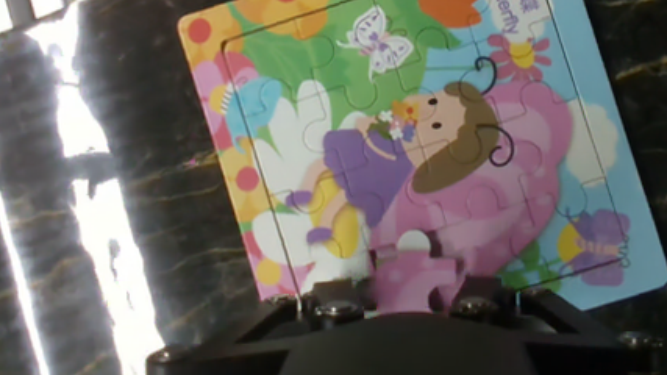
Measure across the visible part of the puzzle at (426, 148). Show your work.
Real size ≈ 14.8 cm
Edges: (234, 209), (610, 91)
Size in the image = √((610 − 234)² + (209 − 91)²) = 394 px
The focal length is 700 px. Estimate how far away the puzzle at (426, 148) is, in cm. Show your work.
Distance = focal length × real size / size in the image = 700 × 14.8 / 394 = 26.3 cm
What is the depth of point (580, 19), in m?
0.262
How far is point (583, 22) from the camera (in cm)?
26.2
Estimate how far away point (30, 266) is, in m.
0.274
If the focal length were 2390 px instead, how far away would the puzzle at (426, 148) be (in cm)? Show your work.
Distance = focal length × real size / size in the image = 2390 × 14.8 / 394 = 89.8 cm
